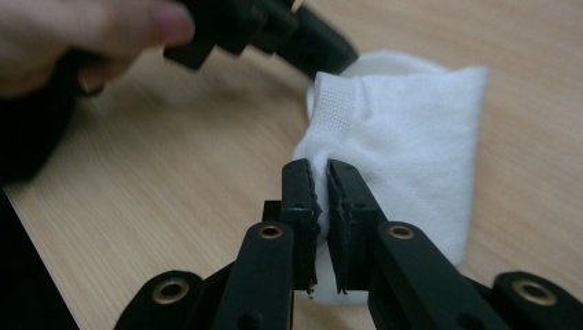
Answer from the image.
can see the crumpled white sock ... YES.
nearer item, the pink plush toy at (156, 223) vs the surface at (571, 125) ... Pink plush toy not visible.
